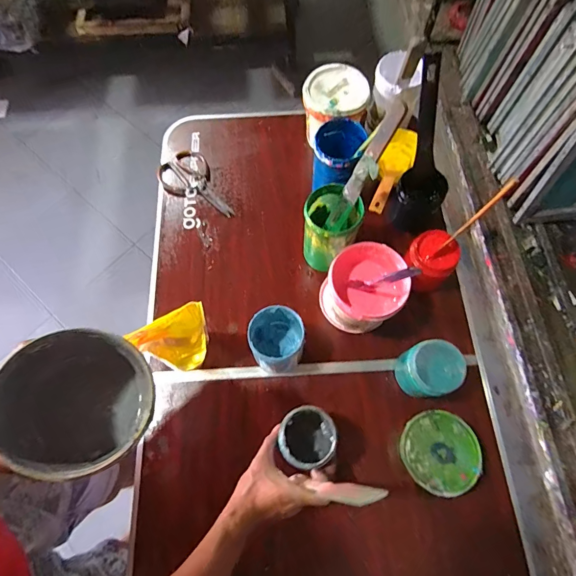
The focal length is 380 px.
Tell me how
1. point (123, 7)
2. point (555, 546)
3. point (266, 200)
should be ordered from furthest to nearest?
point (123, 7)
point (555, 546)
point (266, 200)

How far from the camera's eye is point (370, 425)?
0.640m

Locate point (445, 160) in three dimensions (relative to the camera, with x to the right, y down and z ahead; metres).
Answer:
(0.694, -0.560, 1.652)

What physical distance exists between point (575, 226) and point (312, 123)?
1.196 meters

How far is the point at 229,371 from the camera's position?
664mm

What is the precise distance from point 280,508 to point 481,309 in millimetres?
1204

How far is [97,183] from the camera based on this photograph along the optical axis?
176.8 centimetres

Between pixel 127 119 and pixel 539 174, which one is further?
pixel 127 119

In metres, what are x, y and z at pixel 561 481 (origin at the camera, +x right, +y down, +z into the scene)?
(0.793, 0.561, 1.093)

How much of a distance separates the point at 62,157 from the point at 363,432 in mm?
1839

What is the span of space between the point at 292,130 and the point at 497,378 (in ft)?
3.679

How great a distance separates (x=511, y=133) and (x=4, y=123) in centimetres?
216.4

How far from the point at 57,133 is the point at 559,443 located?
92.86 inches

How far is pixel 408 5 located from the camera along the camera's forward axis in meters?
2.063

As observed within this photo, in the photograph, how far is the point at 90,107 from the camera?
6.413 ft

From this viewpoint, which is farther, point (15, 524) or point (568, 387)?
point (568, 387)

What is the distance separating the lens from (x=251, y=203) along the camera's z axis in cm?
80.4

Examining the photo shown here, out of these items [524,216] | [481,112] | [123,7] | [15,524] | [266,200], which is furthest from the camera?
[123,7]

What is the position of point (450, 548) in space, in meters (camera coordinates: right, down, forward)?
(0.245, 0.392, 0.565)

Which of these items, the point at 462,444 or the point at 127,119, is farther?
the point at 127,119

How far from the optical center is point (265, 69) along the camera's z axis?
187.4cm

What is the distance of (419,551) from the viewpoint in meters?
0.571

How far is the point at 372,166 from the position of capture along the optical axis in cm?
57.4
